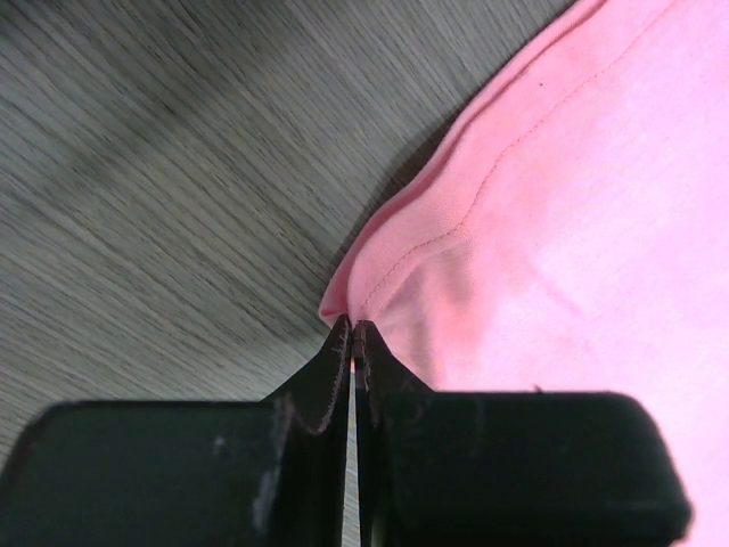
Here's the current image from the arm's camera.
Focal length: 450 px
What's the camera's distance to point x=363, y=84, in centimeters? It's about 13 cm away.
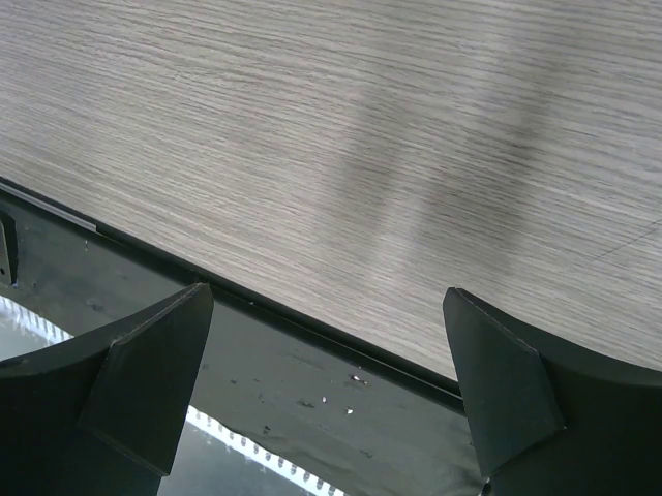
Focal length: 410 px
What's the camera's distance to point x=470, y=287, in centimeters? It's about 20 cm away.
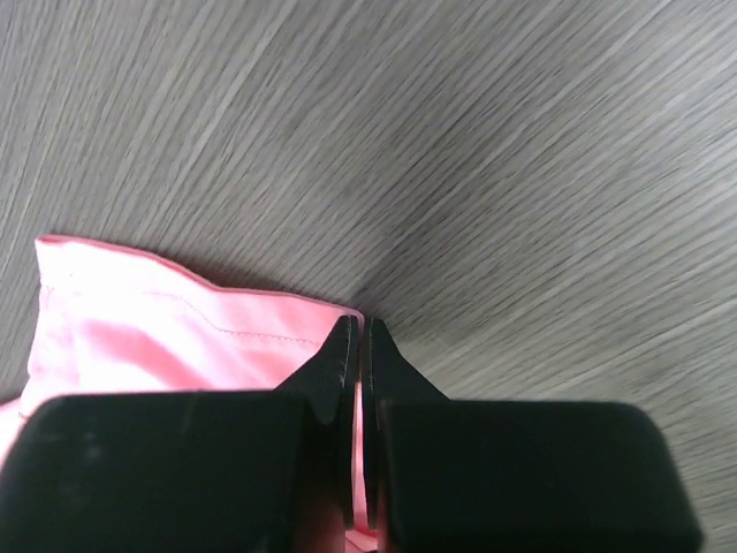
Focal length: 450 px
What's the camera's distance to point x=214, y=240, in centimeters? It's about 16 cm away.
